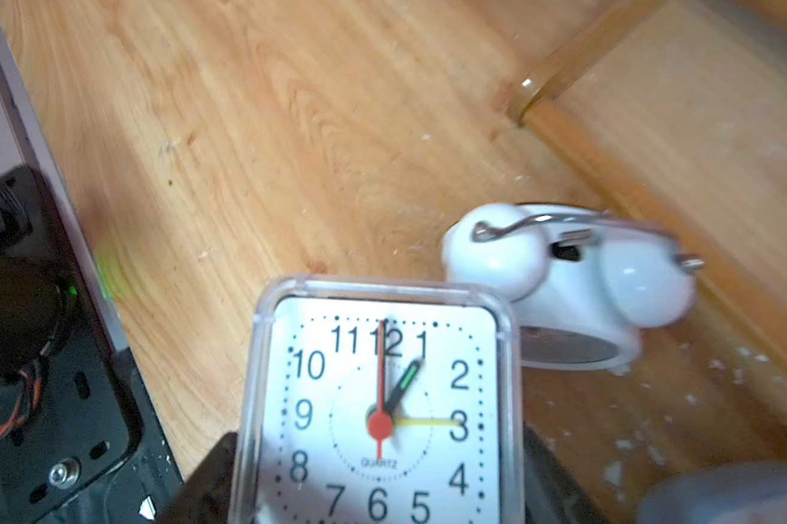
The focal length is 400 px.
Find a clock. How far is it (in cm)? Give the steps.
Pixel: (378, 487)
Endpoints: (240, 431), (519, 432)
Apparent size = √((519 - 240)² + (432 - 431)²) = 279 px
True size ≈ 5.6 cm
Distance from the camera = focal length · true size / apparent size = 400 · 5.6 / 279 = 8.0 cm
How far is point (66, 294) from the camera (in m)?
0.243
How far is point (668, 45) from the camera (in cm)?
28.0
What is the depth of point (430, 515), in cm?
7.7
